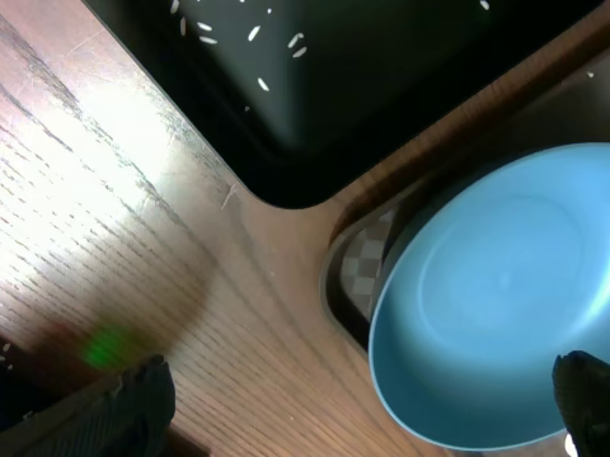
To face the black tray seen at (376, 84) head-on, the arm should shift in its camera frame up.
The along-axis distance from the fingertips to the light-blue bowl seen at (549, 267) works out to 162 mm.
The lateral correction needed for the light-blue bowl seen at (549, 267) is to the right.
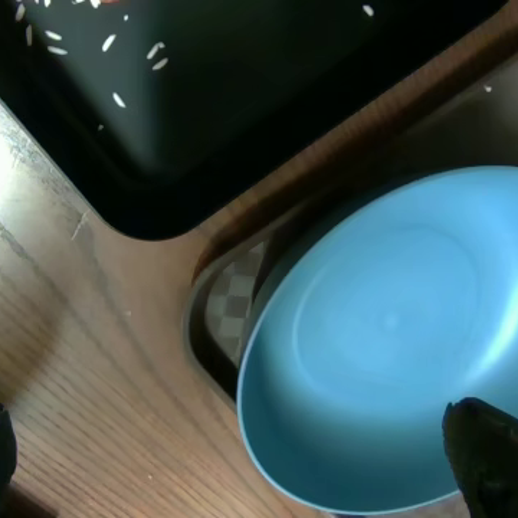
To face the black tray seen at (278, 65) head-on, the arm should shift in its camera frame up.
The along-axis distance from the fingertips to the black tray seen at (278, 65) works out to 146 mm.
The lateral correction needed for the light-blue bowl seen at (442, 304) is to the right.
